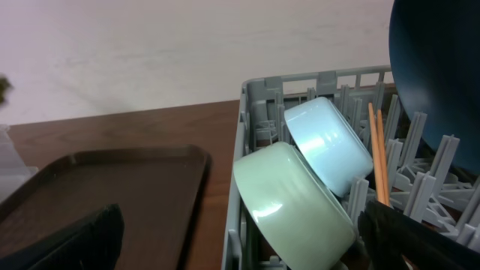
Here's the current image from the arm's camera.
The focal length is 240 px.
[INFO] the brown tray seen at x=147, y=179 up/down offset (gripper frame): Down: 156 millimetres
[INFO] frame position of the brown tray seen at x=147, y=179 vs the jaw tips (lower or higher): Higher
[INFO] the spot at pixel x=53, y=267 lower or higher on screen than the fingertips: Lower
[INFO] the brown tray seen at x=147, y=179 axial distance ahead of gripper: 248 millimetres
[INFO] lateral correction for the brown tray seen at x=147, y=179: Left
